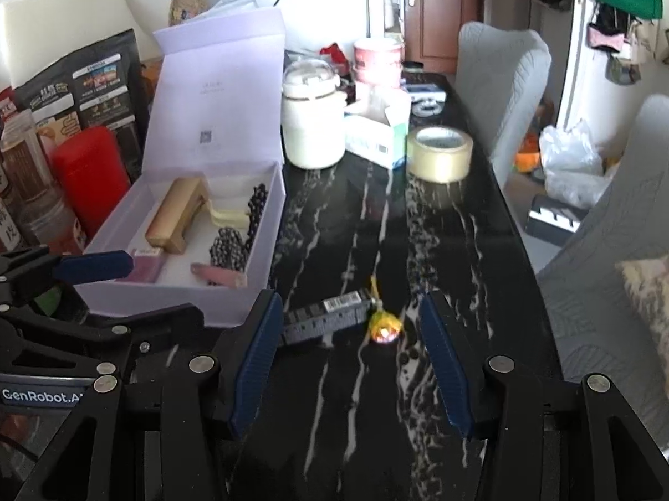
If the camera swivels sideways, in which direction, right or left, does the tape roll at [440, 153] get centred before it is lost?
right

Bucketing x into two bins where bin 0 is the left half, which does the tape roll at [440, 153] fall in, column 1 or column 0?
column 1

